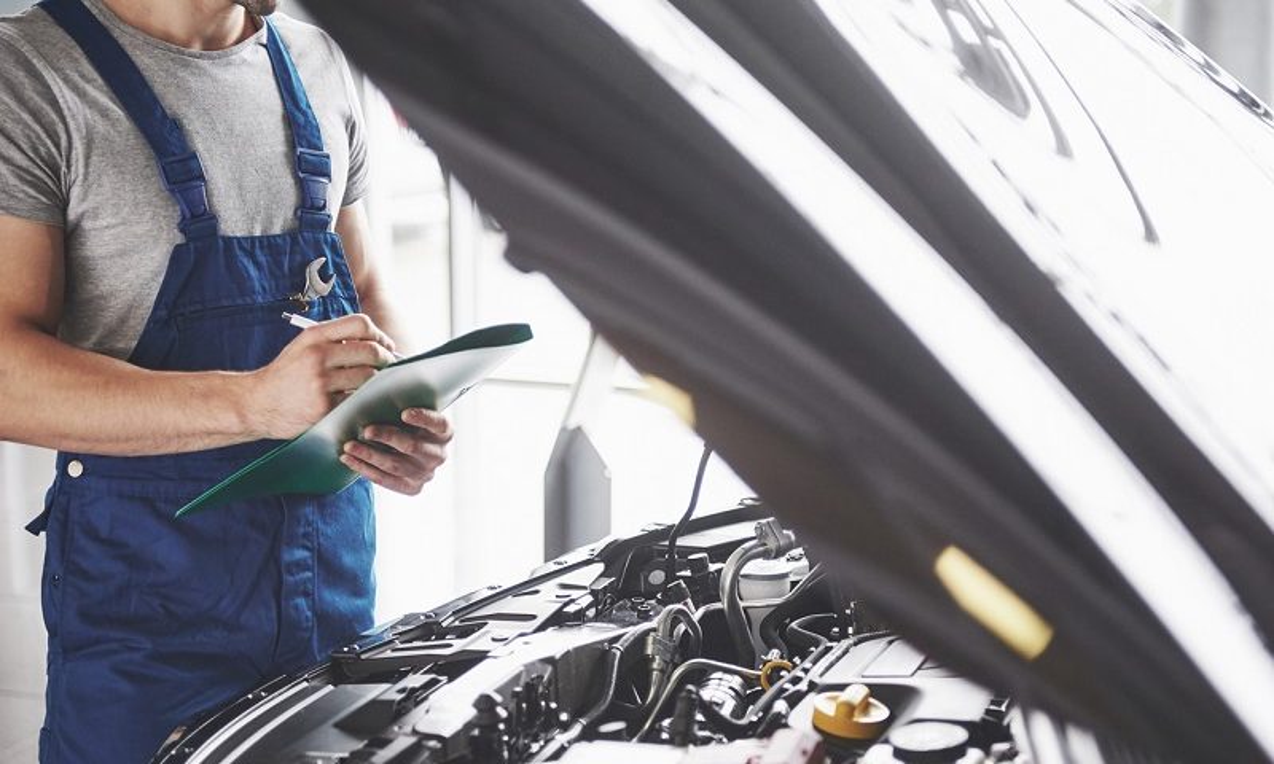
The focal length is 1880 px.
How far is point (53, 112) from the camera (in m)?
1.706
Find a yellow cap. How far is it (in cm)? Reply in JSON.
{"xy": [851, 713], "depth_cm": 141.4}
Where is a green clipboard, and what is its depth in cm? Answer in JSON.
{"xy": [367, 409], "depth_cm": 152.9}
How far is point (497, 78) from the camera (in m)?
1.210
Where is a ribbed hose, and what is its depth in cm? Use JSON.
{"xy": [682, 675], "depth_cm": 165.7}
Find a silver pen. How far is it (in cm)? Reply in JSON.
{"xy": [312, 322], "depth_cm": 180.3}
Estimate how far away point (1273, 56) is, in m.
2.540
